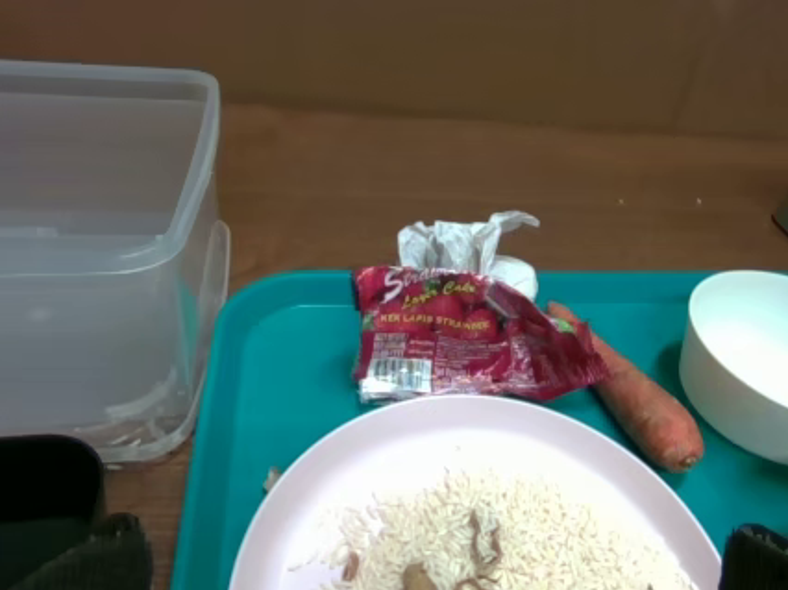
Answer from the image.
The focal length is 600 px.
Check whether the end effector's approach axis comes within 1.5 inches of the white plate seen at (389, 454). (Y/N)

N.

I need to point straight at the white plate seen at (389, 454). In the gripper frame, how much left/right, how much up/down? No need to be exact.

Shift 1 inch to the left and 4 inches down.

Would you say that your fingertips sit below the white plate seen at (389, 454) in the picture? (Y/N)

Y.

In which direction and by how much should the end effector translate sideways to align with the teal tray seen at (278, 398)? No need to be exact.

My estimate is 3 inches to the left.

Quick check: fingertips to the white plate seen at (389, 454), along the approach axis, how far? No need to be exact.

Approximately 6 inches.

